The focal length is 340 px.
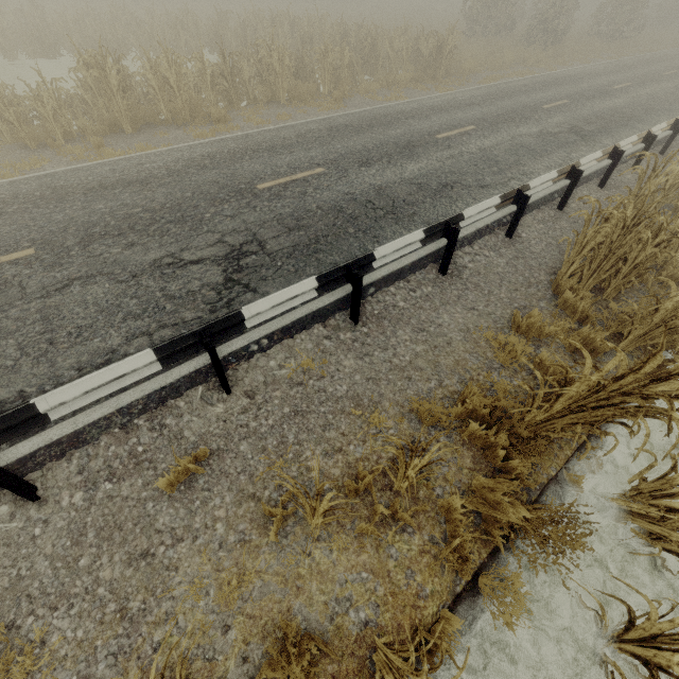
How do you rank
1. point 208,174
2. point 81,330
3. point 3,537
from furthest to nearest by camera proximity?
point 208,174, point 81,330, point 3,537

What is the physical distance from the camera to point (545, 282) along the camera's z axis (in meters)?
5.89

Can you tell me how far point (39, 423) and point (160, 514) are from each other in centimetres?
138

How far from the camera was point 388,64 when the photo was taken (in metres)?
17.4

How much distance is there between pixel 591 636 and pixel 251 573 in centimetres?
326

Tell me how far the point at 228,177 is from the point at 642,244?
771 cm

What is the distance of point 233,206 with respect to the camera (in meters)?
6.72

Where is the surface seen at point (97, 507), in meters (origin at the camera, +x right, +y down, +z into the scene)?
(-2.34, 1.62, 3.28)

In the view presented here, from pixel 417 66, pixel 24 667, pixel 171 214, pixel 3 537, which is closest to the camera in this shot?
pixel 24 667

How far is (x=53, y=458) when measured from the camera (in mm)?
3514

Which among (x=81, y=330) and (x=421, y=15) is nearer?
(x=81, y=330)

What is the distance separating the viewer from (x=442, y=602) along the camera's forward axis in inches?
119

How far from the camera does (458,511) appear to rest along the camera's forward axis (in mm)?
3178

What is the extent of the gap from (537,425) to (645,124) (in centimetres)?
1419

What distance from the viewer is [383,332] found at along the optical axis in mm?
4961

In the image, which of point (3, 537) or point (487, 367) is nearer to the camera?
point (3, 537)

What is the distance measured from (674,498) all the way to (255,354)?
4.80 m

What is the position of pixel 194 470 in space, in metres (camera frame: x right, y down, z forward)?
(-1.47, 1.33, 3.45)

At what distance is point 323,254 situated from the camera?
586cm

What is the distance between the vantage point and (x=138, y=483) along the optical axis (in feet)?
11.3

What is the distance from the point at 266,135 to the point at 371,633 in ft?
36.2

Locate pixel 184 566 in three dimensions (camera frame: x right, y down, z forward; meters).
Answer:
(-1.37, 2.00, 2.99)

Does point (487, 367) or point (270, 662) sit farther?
point (487, 367)
